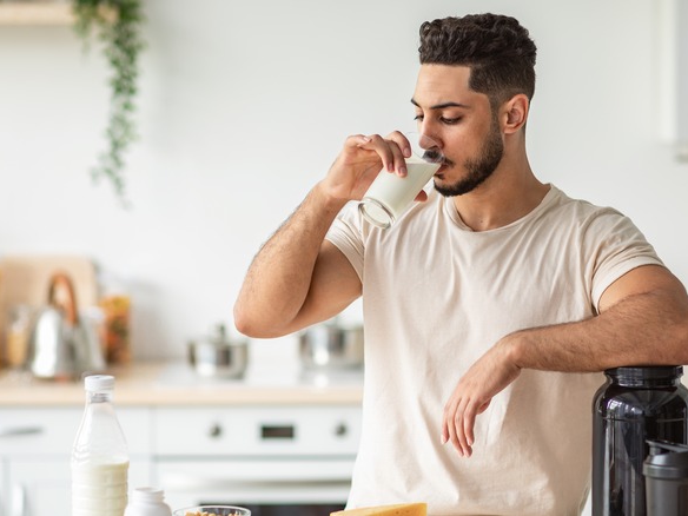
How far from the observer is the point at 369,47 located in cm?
382

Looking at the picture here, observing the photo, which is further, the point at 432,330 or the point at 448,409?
the point at 432,330

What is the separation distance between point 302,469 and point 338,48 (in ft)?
4.49

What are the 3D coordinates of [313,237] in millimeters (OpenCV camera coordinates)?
(-50, -35, 2001)

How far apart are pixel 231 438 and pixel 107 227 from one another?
0.95 metres

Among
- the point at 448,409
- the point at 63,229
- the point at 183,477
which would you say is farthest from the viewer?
the point at 63,229

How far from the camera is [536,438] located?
1.95m

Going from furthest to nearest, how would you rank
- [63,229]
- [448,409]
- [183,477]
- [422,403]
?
[63,229], [183,477], [422,403], [448,409]

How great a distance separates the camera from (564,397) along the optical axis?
197cm

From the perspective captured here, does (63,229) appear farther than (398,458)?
Yes

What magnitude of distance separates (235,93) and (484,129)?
1939mm

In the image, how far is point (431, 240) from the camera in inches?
83.0

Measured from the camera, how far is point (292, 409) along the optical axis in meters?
3.27

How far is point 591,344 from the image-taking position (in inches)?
70.5

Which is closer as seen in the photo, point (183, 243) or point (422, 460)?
point (422, 460)

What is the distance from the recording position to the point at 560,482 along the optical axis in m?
1.93

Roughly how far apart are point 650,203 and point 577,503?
6.83 feet

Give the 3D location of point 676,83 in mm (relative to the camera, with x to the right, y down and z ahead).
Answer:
(997, -524, 3541)

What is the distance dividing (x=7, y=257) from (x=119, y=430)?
247 cm

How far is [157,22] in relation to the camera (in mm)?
3816

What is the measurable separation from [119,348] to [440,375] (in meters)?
1.95

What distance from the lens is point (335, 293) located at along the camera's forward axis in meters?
2.12

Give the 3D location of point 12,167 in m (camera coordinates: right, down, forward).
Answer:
(-1.06, -0.29, 3.85)
